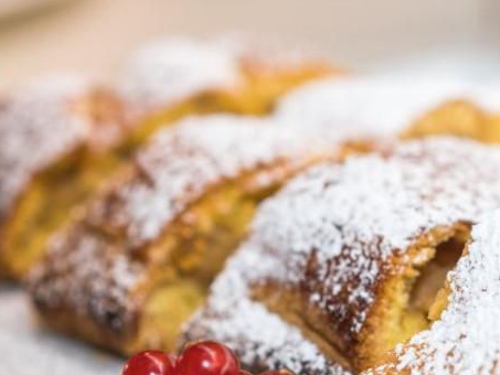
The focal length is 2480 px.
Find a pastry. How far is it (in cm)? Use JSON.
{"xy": [216, 202], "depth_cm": 44.9}
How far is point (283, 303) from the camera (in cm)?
42.4
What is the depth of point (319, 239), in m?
0.421
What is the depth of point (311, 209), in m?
0.429
